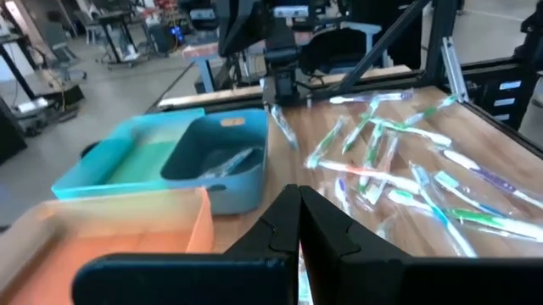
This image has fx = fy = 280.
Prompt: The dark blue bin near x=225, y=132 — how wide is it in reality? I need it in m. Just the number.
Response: 0.166

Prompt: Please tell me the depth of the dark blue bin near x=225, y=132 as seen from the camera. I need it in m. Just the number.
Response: 0.534

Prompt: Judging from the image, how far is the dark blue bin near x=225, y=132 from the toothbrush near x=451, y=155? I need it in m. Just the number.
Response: 0.391

